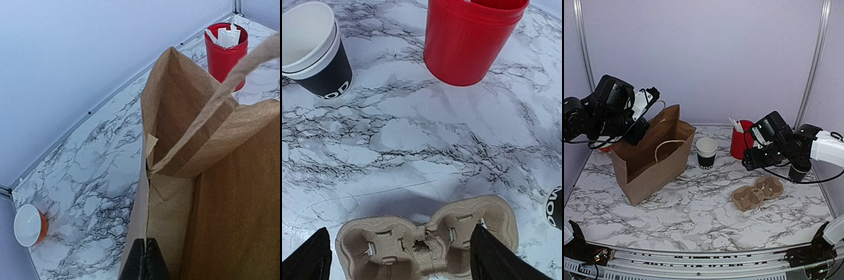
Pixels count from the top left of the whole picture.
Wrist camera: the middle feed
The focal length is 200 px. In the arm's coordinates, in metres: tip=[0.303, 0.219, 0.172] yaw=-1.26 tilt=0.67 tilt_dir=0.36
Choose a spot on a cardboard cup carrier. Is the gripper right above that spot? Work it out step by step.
Cardboard cup carrier: at (426, 245)
Going straight down, the gripper lands at: (404, 205)
Offset right in the picture: about 0.025 m
Offset up in the picture: about -0.043 m
Picture right, in the arm's axes = (cos(yaw), sin(yaw)) = (cos(-1.26), sin(-1.26)) = (0.306, -0.952)
Picture up, in the arm's axes = (-sin(yaw), cos(yaw)) = (0.952, 0.306)
Move = offset right * picture right + offset up * picture up = 0.025 * (0.306, -0.952) + (-0.043) * (0.952, 0.306) = (-0.033, -0.037) m
Goal = tip + move = (0.303, 0.219) + (-0.033, -0.037) = (0.270, 0.182) m
Distance to move = sqrt((-0.033)^2 + (-0.037)^2) = 0.050 m
Lined up (within 0.02 m)? 0.050 >= 0.02, so no
